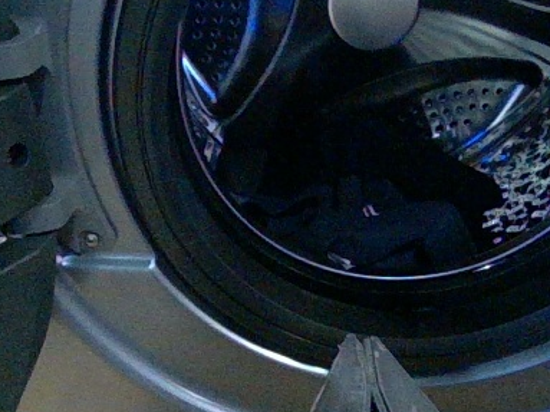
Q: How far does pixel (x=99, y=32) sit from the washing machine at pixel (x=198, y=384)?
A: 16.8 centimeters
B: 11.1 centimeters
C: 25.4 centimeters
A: C: 25.4 centimeters
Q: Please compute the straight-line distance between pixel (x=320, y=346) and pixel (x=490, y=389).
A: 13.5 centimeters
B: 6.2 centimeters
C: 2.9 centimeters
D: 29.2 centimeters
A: A: 13.5 centimeters
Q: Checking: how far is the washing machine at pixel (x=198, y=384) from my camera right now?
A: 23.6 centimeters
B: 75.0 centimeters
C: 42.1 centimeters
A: C: 42.1 centimeters
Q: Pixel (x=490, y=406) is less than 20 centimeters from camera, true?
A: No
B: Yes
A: A: No
